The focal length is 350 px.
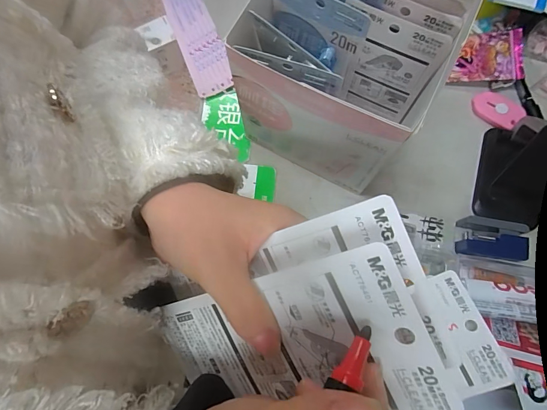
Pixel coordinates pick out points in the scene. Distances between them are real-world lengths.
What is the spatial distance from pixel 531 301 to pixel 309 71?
0.911 feet

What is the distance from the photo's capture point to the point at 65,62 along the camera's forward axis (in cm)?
18.2

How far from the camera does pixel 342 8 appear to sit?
0.868 ft

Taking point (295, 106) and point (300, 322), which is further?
point (295, 106)

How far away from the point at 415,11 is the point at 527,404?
12.46 inches

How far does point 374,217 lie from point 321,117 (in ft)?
0.450

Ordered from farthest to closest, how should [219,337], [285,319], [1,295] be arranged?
[219,337], [285,319], [1,295]

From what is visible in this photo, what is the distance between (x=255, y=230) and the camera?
0.595 ft

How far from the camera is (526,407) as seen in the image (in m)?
0.271

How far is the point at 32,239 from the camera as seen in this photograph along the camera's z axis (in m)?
0.142

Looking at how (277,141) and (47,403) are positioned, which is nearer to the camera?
(47,403)

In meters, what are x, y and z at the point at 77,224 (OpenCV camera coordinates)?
(-0.086, 0.009, 0.152)

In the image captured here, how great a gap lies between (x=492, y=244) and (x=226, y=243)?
1.022 ft

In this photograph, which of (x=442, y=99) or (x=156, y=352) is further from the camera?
(x=442, y=99)

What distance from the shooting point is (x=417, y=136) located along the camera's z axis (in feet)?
1.338

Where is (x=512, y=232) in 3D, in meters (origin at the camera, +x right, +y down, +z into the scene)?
(0.245, 0.028, 0.357)

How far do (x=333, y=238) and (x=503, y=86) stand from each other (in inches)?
14.89

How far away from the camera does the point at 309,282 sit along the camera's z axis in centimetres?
16.2

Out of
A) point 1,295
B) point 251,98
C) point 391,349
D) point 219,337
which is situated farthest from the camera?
point 251,98

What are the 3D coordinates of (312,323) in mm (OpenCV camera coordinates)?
(19, 57, 167)

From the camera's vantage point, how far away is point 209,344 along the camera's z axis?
0.207 m

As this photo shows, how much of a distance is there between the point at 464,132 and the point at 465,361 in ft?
0.864

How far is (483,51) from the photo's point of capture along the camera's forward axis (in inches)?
16.30
